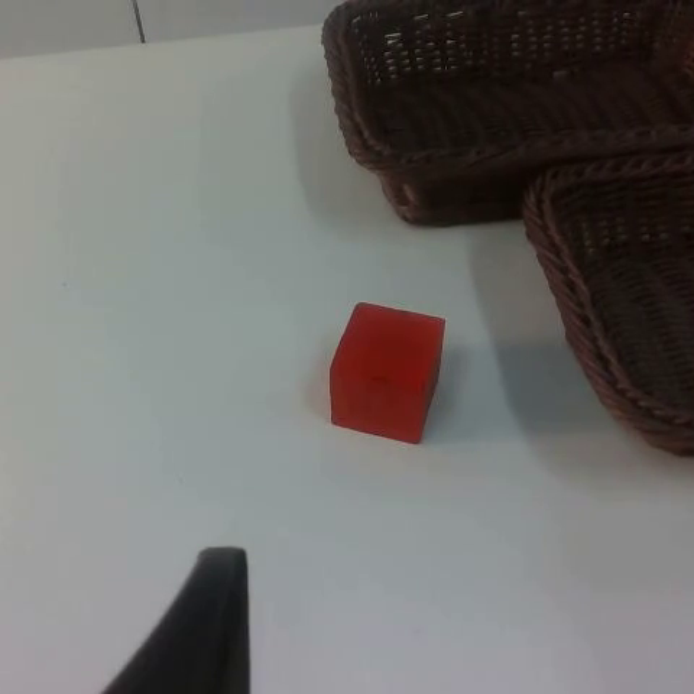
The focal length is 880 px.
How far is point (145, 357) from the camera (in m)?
0.515
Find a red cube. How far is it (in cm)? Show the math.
Location: (386, 360)
Edges: (370, 432), (398, 309)
Apparent span = √((398 − 370)² + (432 − 309)²) = 126 px
Actual span ≈ 6.5 cm
Distance from the camera = focal length × actual span ÷ apparent span = 880 × 6.5 ÷ 126 = 45.4 cm
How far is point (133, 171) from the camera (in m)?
0.625
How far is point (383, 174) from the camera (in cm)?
50.1
